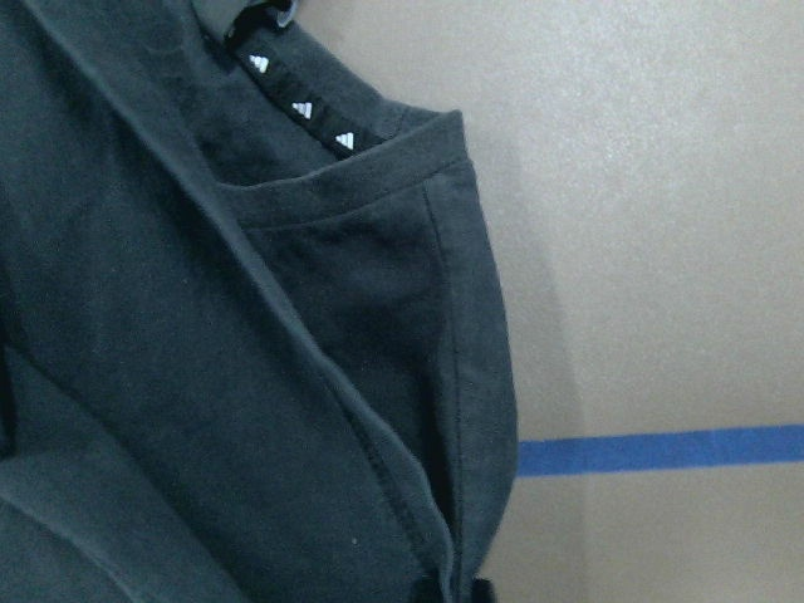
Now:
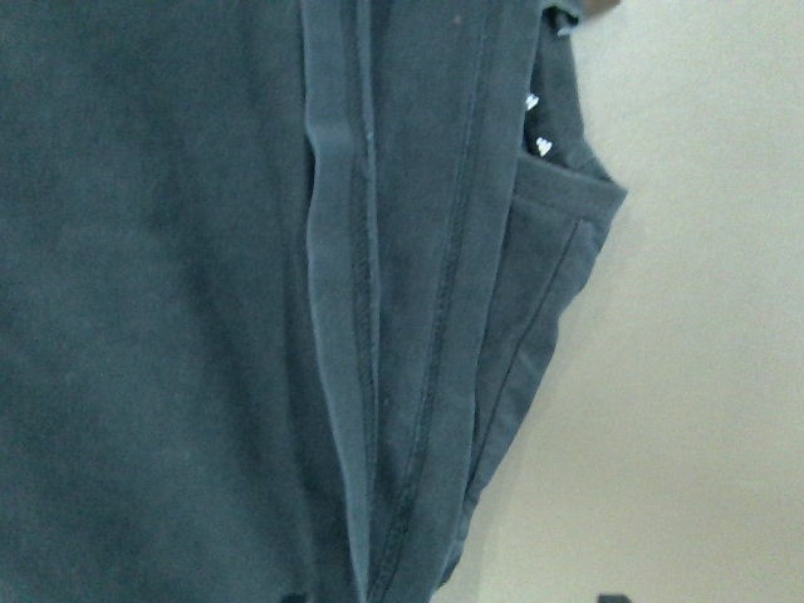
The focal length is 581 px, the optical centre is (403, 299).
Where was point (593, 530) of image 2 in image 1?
out of view
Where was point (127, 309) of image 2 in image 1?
out of view
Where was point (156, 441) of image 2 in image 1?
out of view
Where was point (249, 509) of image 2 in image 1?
out of view
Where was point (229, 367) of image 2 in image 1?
out of view
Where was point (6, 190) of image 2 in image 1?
out of view
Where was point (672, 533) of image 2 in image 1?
out of view
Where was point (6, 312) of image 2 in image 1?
out of view
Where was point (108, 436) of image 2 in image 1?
out of view
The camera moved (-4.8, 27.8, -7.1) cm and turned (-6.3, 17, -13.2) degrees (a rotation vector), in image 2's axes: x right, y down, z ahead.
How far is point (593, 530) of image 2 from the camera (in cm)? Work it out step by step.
Same point in image 1: out of view, so can't triangulate
Depth by eye ≈ 23.3 cm
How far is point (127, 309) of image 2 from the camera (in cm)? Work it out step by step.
Same point in image 1: out of view, so can't triangulate
Depth by eye ≈ 20.0 cm
